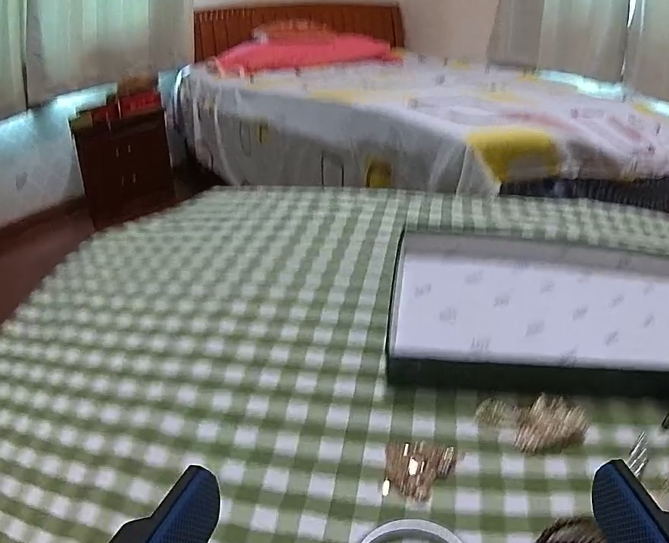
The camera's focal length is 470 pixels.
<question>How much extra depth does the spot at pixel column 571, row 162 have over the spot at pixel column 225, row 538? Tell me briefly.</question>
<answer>Depth difference is 607 mm.</answer>
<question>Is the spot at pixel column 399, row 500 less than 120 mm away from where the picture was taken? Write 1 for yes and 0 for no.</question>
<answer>0</answer>
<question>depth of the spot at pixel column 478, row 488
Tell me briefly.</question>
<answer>Looks like 243 mm.</answer>
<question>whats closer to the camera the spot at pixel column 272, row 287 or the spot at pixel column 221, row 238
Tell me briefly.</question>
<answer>I'd say the spot at pixel column 272, row 287.</answer>
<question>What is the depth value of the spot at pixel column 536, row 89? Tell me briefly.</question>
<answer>The depth is 1524 mm.</answer>
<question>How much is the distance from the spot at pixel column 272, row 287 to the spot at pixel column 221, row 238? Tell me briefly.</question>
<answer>149 mm or so.</answer>
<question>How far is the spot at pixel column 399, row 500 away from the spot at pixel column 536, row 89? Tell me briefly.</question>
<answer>It comes to 1675 mm.</answer>
